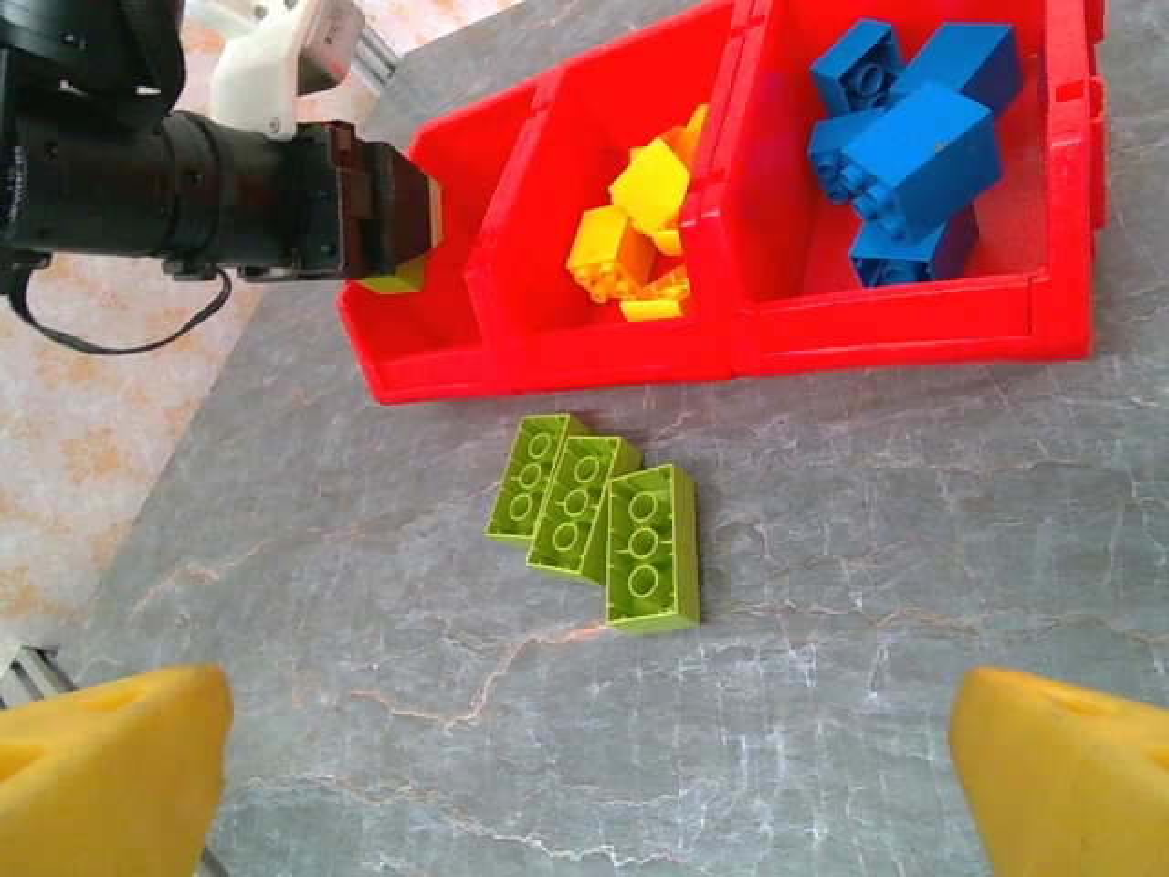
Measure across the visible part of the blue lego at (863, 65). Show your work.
True span ≈ 3.7 cm
Edges: (817, 81), (900, 53)
Span in pixels = √((900 - 817)² + (81 - 53)²) = 88 px
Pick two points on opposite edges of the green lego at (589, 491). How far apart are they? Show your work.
True span ≈ 6.4 cm
Edges: (564, 574), (606, 436)
Span in pixels = √((606 - 564)² + (574 - 436)²) = 144 px
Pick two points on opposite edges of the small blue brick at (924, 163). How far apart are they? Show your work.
True span ≈ 4.3 cm
Edges: (886, 113), (959, 208)
Span in pixels = √((959 - 886)² + (208 - 113)²) = 120 px
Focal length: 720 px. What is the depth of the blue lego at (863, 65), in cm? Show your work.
Distance = focal length × true span / span in pixels = 720 × 3.7 / 88 = 30.3 cm
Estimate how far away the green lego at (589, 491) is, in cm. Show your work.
Distance = focal length × true span / span in pixels = 720 × 6.4 / 144 = 32.0 cm
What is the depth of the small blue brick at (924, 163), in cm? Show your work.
Distance = focal length × true span / span in pixels = 720 × 4.3 / 120 = 25.8 cm
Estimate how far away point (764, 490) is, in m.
0.29
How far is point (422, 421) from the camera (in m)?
0.45
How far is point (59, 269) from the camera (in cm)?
64.9
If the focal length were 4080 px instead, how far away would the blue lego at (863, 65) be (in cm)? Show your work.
Distance = focal length × true span / span in pixels = 4080 × 3.7 / 88 = 171.5 cm
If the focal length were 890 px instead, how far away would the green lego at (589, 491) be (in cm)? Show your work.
Distance = focal length × true span / span in pixels = 890 × 6.4 / 144 = 39.6 cm
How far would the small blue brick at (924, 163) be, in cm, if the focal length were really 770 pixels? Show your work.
Distance = focal length × true span / span in pixels = 770 × 4.3 / 120 = 27.6 cm
